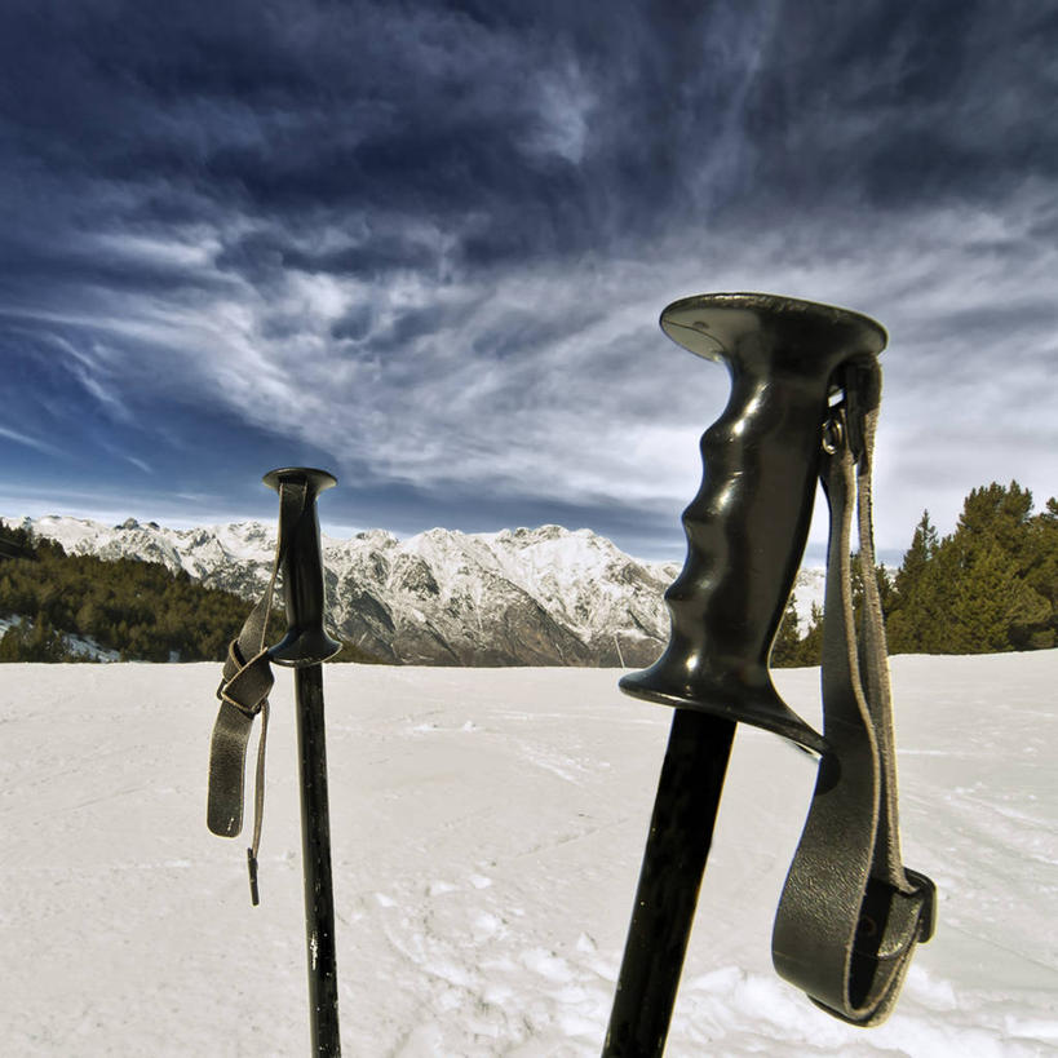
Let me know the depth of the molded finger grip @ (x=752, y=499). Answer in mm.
approximately 281 mm
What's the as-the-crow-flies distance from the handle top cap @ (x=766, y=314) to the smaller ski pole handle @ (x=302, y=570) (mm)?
approximately 321 mm
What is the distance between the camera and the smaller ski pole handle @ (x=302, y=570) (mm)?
approximately 508 mm
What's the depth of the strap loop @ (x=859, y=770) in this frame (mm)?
approximately 275 mm
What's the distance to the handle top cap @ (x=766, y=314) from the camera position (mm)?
approximately 279 mm
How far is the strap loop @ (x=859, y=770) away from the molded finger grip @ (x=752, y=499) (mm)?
approximately 91 mm
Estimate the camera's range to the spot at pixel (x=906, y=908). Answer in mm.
approximately 283 mm
